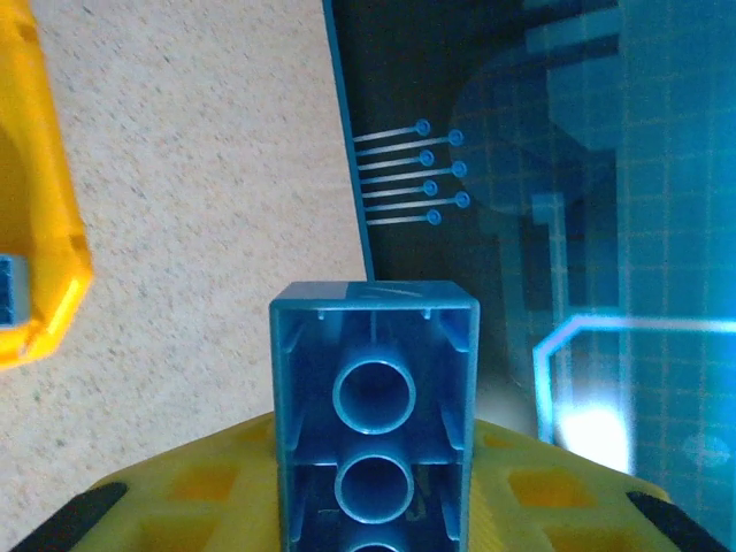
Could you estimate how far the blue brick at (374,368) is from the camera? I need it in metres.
Roughly 0.075 m.
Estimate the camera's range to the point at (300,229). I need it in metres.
Roughly 0.474 m.
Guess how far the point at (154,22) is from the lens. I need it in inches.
Roughly 12.8 in.
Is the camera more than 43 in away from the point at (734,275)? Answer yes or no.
No.
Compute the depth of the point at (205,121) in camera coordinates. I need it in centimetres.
Roughly 36.4 cm.
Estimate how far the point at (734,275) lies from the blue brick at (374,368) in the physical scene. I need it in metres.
Roughly 0.516 m.
